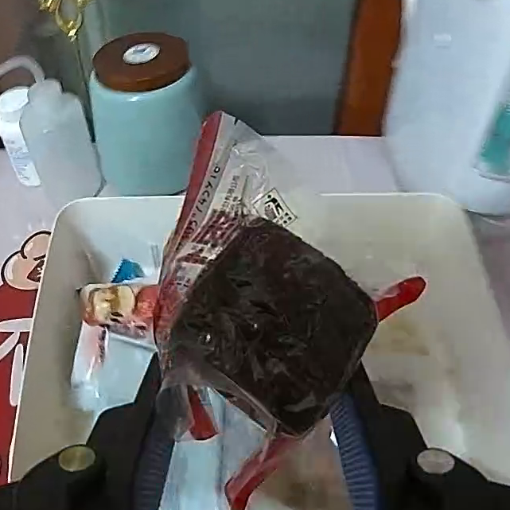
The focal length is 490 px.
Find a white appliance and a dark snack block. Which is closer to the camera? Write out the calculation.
White appliance: at (474, 81), depth ≈ 30.5 cm
Dark snack block: at (275, 325), depth ≈ 10.0 cm
Depths: 10.0 < 30.5
Answer: dark snack block
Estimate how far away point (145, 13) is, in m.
0.450
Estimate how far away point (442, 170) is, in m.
0.375
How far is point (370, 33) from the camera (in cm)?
46.3
